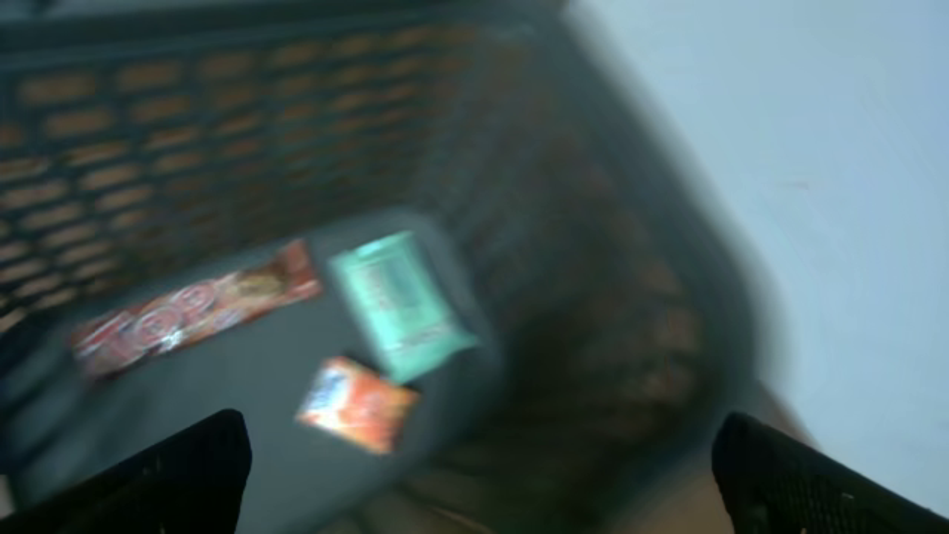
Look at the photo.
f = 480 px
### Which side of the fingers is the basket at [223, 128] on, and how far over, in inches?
6.1in to the left

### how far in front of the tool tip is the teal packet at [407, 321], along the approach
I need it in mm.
~285mm

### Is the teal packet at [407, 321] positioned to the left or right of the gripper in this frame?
left

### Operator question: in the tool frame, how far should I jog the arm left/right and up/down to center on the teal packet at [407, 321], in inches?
2.4in to the left / 6.1in down

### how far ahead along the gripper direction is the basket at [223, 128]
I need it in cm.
~22.7cm

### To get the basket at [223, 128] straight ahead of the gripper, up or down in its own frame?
up

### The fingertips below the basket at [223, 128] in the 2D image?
yes

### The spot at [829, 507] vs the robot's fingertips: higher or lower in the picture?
lower

